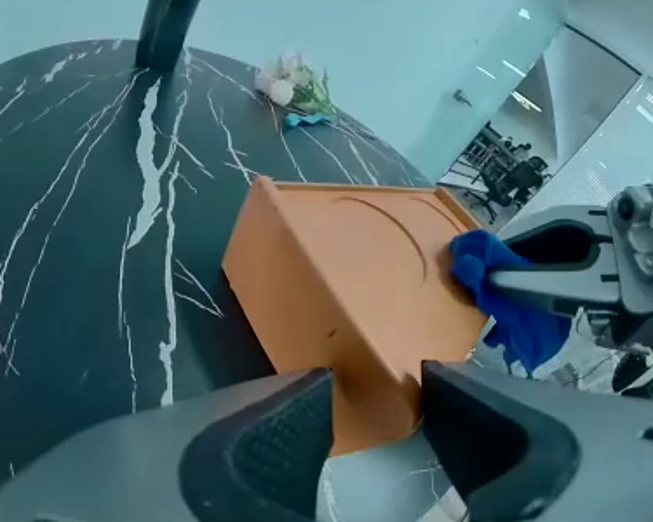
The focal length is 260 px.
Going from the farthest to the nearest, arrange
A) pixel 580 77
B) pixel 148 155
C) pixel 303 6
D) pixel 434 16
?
pixel 580 77, pixel 434 16, pixel 303 6, pixel 148 155

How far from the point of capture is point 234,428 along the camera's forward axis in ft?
0.19

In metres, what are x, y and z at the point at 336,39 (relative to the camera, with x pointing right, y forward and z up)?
(0.013, 0.987, 1.036)

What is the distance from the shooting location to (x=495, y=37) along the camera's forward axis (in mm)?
1228

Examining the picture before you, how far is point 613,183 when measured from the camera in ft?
4.59

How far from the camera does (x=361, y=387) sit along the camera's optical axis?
0.11 meters

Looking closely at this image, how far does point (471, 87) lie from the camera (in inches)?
60.92

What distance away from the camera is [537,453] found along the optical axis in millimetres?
37

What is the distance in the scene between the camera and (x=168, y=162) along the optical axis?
0.731 feet

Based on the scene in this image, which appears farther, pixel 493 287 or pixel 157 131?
pixel 157 131

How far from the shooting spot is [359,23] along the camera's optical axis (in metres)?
0.95

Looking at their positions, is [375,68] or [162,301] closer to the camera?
[162,301]

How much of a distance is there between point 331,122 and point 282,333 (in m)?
0.51

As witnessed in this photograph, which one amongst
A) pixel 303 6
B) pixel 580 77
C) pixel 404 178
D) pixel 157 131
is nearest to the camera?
pixel 157 131

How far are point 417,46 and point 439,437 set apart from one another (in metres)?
1.74

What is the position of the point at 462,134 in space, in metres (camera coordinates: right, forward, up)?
(1.174, 1.940, 1.109)

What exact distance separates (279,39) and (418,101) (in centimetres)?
104.6

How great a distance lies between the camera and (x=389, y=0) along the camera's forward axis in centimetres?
88.7

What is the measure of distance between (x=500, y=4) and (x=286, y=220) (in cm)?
219.8

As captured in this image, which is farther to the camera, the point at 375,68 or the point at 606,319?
the point at 375,68

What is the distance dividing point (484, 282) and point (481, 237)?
0.04 metres

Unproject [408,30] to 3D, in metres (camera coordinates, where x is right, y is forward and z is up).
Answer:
(0.400, 1.055, 1.244)

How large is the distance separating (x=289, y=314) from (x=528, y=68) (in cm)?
289.2
